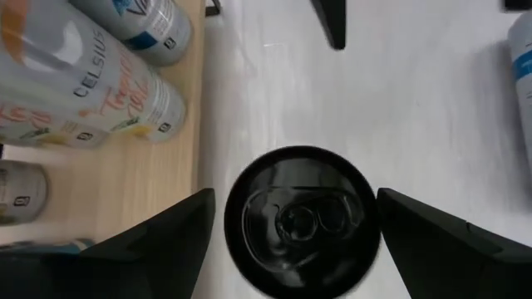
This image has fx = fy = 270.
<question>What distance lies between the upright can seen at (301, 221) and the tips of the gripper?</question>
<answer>Around 0.7 inches to the upright can seen at (301, 221).</answer>
